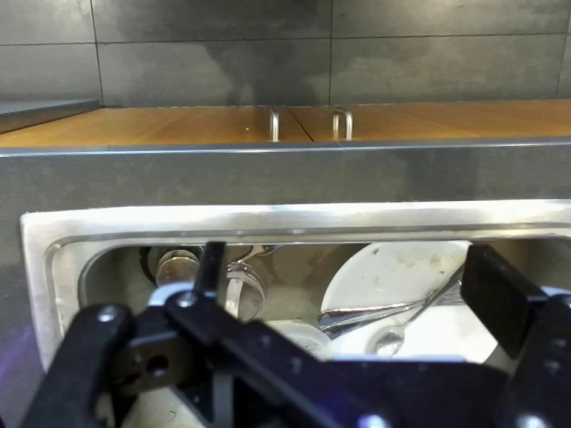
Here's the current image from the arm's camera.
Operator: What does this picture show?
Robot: A black gripper is held over a metal kitchen sink that has dishes and cutlery in it.
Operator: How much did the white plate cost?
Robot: The photo can't tell us the plate's price.
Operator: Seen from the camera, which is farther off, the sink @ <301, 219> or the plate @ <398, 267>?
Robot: the plate
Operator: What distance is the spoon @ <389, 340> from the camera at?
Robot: ~549 mm
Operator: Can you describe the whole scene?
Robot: The view looks down into a stainless steel sink set in a grey countertop, with a white plate, metal cutlery and other items inside. Dark gripper parts cover much of the lower portion of the view. Beyond the counter are orange-brown cabinet fronts with metal handles and a grey tiled floor.
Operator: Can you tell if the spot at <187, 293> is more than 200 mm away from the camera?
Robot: no
